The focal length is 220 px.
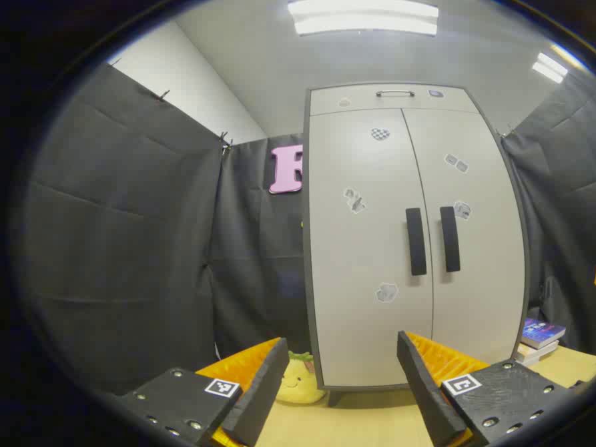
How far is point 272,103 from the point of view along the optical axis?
2.644 m

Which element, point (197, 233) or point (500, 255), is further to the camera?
point (197, 233)

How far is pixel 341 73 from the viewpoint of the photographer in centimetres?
197.8

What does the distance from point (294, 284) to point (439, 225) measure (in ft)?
2.943

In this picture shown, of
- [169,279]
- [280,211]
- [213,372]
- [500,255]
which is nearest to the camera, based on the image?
[213,372]

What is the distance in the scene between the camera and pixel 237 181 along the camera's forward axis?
137.1cm

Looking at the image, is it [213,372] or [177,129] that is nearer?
[213,372]

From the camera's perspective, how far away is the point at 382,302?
0.470 m

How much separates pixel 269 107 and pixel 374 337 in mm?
3296

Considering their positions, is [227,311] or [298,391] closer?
[298,391]

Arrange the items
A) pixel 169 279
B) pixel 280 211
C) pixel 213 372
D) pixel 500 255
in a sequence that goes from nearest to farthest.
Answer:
pixel 213 372 → pixel 500 255 → pixel 169 279 → pixel 280 211

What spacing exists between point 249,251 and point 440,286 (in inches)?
40.56

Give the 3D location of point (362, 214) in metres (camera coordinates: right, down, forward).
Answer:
(0.164, -0.027, 0.532)

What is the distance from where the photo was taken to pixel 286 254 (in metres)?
1.222

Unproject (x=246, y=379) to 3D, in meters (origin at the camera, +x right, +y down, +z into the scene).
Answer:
(-0.034, 0.094, 0.085)

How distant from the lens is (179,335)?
0.810 m

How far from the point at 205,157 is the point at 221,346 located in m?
1.371

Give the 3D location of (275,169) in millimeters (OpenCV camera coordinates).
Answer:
(-163, -415, 1404)

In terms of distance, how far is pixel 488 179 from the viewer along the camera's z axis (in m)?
0.441

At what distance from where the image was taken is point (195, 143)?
1.159 meters

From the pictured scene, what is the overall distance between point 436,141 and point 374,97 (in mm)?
286

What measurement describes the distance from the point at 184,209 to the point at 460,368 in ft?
4.086

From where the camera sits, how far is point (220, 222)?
4.232ft
